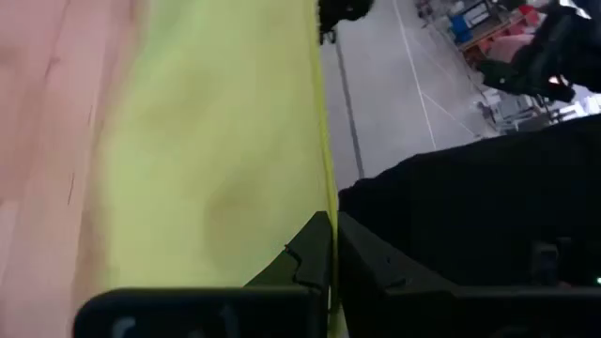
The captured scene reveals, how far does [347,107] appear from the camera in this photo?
2.375 m

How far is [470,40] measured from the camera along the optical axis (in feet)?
15.775

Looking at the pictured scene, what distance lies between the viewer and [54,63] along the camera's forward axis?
311 millimetres

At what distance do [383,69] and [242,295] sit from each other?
3349 millimetres

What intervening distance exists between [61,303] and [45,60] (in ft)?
0.781

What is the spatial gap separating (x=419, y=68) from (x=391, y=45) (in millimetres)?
716

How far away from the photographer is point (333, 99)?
2266 mm

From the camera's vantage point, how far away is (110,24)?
0.366 m

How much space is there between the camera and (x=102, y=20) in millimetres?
361

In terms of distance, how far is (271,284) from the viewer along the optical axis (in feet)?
0.193

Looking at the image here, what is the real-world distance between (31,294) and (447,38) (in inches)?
241.66

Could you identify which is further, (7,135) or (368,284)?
(7,135)

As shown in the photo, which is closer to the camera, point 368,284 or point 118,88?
point 368,284

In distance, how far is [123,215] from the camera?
0.275 meters

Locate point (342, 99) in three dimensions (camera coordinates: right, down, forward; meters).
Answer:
(0.302, -0.562, 2.342)

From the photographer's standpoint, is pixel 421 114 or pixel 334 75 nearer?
pixel 334 75

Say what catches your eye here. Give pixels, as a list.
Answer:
- top hem (322, 141)

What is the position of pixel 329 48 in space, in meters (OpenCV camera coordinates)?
(0.209, -0.990, 2.429)
